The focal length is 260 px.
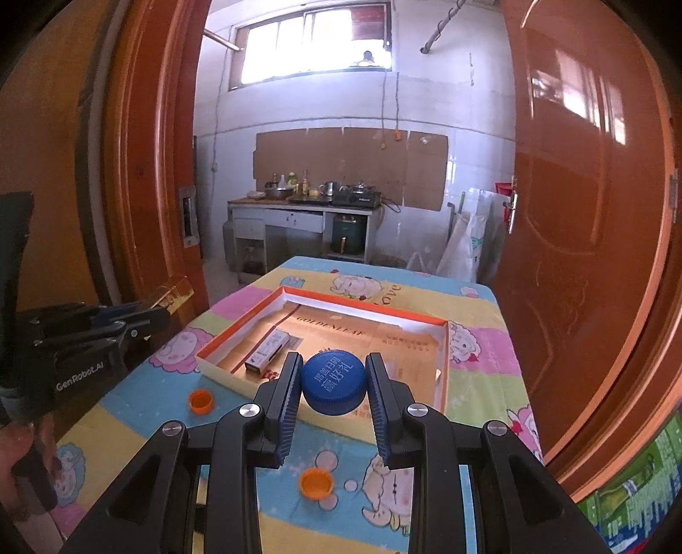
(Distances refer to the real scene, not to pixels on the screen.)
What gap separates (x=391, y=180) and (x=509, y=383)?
2043mm

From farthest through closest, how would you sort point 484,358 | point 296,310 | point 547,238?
point 547,238
point 296,310
point 484,358

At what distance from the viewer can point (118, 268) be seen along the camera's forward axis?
1.011 ft

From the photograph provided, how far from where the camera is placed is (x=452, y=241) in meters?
1.59

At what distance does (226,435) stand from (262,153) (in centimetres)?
268.6

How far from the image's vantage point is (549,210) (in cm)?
58.5

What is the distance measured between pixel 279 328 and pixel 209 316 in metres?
0.14

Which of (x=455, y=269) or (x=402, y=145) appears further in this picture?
(x=402, y=145)

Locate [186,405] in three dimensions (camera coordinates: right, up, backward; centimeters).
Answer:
(-17.8, -13.5, -25.5)

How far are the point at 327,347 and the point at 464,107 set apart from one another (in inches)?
88.92

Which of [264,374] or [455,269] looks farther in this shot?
[455,269]

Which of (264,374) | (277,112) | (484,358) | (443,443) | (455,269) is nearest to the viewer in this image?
(443,443)

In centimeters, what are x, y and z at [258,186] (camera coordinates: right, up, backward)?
(-77.4, 105.3, -240.2)

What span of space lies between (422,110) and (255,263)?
1.96 meters

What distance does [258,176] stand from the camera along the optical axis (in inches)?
92.91

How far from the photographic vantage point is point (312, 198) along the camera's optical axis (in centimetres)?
196.8

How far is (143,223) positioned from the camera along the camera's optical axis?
297 millimetres

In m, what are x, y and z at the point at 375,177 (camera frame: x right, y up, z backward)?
(0.332, 0.970, -2.060)

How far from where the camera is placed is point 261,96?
2001 millimetres

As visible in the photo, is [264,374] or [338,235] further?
[338,235]

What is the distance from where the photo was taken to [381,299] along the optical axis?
514 millimetres

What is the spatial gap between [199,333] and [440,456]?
409mm

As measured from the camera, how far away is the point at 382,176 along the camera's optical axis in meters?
2.04
